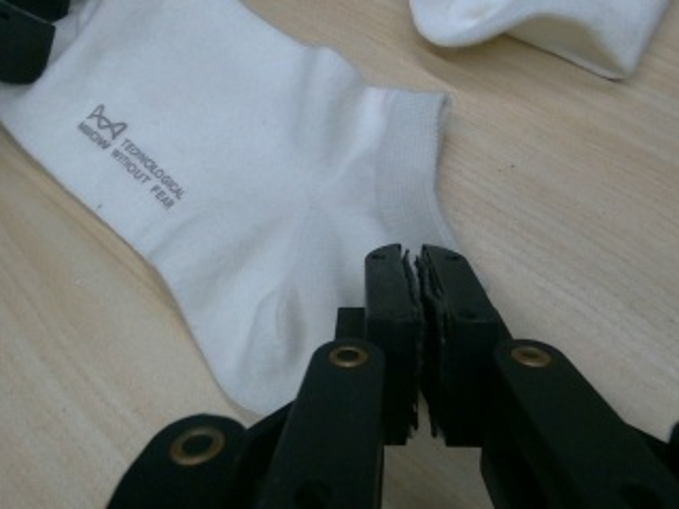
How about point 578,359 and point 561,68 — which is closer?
point 578,359

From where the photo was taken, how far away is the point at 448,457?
0.326 ft

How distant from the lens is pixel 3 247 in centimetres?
13.9

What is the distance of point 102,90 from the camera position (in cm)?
14.5

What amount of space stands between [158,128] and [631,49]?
136 millimetres

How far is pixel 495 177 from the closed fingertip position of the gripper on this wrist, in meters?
0.041

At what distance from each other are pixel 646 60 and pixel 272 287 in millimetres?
131

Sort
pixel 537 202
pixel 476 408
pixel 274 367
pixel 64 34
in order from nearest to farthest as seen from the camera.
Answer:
pixel 476 408
pixel 274 367
pixel 537 202
pixel 64 34

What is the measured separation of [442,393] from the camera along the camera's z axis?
7.2cm

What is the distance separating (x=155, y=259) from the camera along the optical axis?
0.128 metres

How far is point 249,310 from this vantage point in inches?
3.92

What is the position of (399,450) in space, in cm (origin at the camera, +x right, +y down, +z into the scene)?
(1.4, 4.3, 10.1)

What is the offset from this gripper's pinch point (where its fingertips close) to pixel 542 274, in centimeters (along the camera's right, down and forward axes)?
(3.4, -0.1, 0.1)

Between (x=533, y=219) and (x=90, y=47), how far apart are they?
14.6 cm

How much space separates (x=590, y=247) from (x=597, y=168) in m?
0.024

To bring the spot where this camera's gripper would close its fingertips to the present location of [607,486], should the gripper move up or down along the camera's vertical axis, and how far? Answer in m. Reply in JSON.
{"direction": "down", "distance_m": 0.017}

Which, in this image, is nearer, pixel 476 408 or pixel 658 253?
pixel 476 408

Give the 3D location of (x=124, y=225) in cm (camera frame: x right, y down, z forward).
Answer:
(-6.0, -0.8, 13.3)

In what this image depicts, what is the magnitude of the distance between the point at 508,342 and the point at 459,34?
104mm

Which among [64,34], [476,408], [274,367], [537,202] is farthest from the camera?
[64,34]

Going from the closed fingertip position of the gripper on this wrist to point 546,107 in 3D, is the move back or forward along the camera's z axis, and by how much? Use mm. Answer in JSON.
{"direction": "forward", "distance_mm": 21}

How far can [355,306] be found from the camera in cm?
9.6

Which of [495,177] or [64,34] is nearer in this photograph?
[495,177]

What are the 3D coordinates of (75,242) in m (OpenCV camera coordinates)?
(-0.075, -0.003, 0.136)

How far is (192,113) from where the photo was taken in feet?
0.441

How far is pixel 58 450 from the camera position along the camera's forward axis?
11.3cm

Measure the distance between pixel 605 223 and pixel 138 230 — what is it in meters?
0.124
